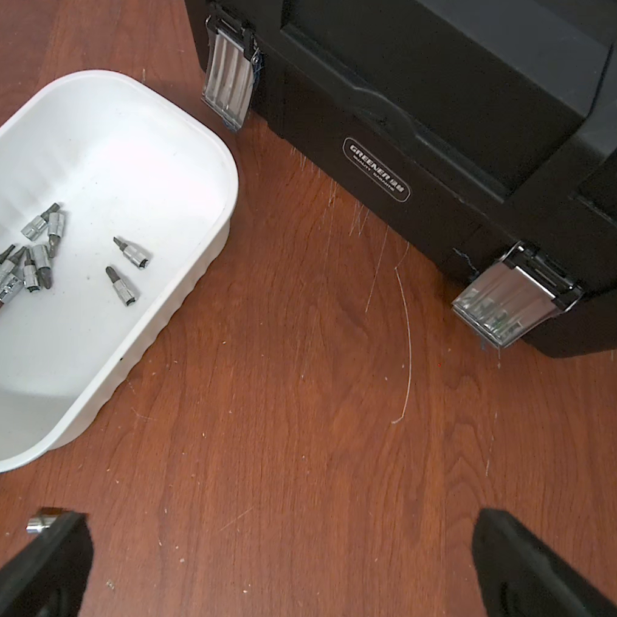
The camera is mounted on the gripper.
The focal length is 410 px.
Question: To get the tool pointing straight at the big black toolbox @ (472, 79), which way do I go and by how much? In centimetres, please.
Answer: Right 8.7 centimeters, then up 9.1 centimeters.

Question: How far is the big black toolbox @ (472, 79) from where the picture was taken? In centimetres, please.
Answer: About 19.5 centimeters.

